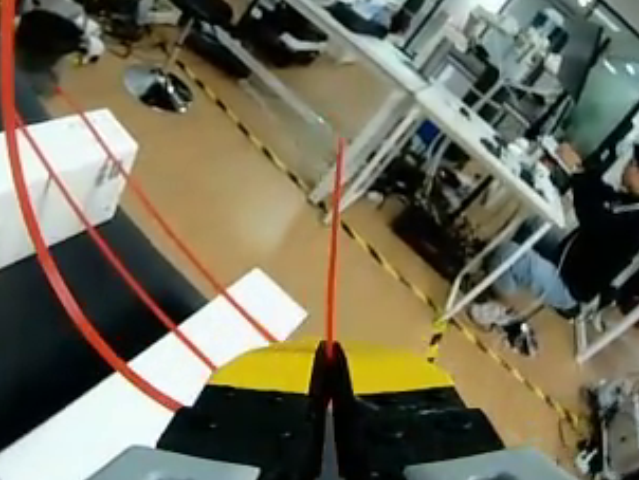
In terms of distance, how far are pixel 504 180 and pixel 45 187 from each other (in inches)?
61.85

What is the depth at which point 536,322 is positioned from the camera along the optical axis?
8.439 feet

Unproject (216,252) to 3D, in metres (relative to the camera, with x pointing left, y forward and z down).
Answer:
(0.366, 1.578, 0.052)

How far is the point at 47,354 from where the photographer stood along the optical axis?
13.00 inches

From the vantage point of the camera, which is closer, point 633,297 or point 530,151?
point 530,151

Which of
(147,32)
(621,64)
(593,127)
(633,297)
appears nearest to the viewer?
(147,32)

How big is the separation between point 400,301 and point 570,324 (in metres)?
1.66

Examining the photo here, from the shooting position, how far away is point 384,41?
6.416 ft

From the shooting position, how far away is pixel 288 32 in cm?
291.0

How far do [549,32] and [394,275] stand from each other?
6.115ft

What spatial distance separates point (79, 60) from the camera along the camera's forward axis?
1746 mm

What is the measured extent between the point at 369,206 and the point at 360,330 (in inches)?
34.26

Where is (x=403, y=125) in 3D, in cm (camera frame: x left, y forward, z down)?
(-33.6, 172.5, -45.2)

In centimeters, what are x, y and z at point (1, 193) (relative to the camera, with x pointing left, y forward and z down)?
(24.2, 27.7, -2.2)

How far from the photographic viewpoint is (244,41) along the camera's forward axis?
2840mm

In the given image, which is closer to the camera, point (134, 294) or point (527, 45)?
point (134, 294)

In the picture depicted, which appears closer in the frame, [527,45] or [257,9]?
[527,45]

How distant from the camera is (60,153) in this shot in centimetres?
33.3

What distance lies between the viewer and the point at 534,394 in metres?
2.03

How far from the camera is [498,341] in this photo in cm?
219.2

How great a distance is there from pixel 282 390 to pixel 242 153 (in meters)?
2.06

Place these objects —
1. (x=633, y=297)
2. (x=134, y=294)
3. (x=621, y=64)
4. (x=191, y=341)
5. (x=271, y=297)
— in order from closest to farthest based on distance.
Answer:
(x=191, y=341) → (x=271, y=297) → (x=134, y=294) → (x=633, y=297) → (x=621, y=64)

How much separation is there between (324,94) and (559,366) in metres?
2.52
